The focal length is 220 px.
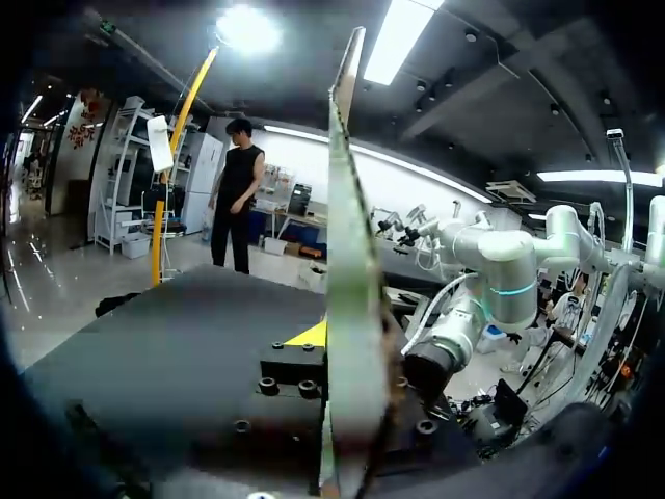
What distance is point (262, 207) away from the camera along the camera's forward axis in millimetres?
4194

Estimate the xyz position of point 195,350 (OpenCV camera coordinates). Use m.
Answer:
(-0.235, 0.181, 0.287)

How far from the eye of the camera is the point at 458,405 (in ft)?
3.277

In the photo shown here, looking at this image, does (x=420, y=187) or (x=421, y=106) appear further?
(x=420, y=187)

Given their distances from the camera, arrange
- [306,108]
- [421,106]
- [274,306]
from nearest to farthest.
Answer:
[274,306]
[421,106]
[306,108]

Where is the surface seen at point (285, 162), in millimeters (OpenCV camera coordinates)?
(-1090, -1812, 4565)

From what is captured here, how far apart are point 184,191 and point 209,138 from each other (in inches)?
41.85

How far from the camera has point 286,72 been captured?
2723 mm

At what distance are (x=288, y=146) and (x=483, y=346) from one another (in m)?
5.070

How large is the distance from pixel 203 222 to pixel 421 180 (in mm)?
4952

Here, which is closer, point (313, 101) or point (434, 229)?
point (434, 229)

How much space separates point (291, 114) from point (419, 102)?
2.746 meters

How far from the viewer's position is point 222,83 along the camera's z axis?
116.97 inches

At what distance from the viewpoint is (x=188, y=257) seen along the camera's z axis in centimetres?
251.9

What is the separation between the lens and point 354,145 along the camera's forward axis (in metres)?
4.393

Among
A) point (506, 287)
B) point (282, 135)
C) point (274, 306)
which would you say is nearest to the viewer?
point (506, 287)

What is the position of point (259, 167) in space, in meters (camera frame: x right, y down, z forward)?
(-0.657, -0.668, 1.765)

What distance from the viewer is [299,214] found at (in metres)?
4.360

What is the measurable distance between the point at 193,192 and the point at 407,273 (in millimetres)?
3641

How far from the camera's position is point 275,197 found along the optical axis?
4.614 m

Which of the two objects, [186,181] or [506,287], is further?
[186,181]

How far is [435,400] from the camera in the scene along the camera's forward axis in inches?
8.80

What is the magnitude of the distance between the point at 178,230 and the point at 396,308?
2.049 meters
